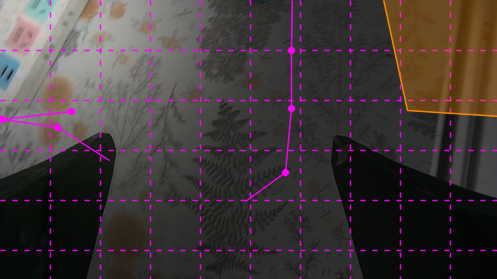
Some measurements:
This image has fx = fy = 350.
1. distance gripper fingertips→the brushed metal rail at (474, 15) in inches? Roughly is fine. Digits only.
11
